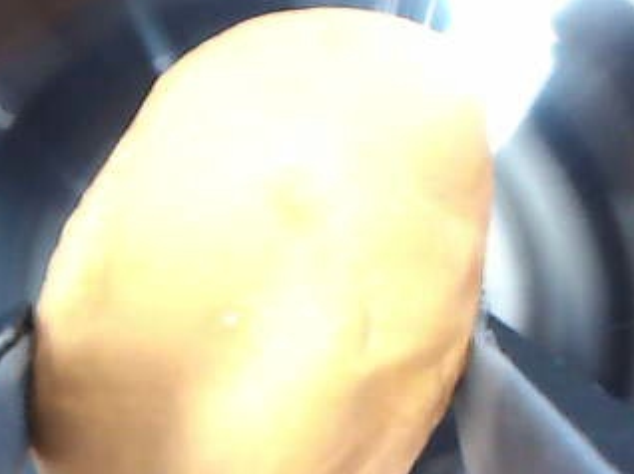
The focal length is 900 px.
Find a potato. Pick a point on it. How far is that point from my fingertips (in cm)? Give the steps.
Where the fingertips would meet: pixel (246, 328), depth ≈ 13.4 cm
Potato: pixel (264, 317), depth ≈ 10.1 cm
Ahead = object depth − fingertip depth = 10.1 − 13.4 = -3.3 cm
Right of the fingertips ≈ 0.2 cm
Down from the fingertips ≈ -0.7 cm
Straight-line distance = √(ahead² + right² + down²) = √((-3.3)² + 0.2² + (-0.7)²) = 3.4 cm
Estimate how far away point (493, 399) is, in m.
0.118
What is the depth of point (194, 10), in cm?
20.6
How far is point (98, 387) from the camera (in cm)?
10.7
